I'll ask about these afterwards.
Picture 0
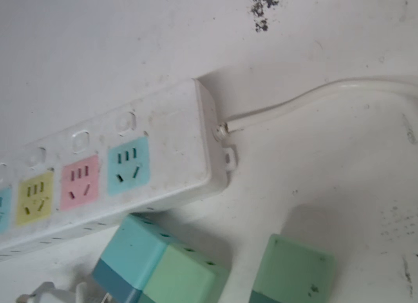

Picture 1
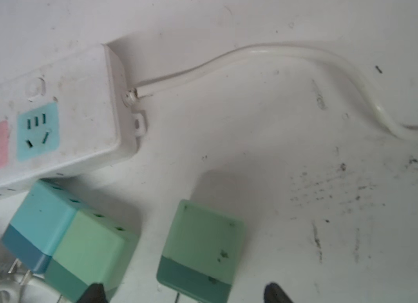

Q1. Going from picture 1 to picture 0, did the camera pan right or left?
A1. left

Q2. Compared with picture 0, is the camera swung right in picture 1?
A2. yes

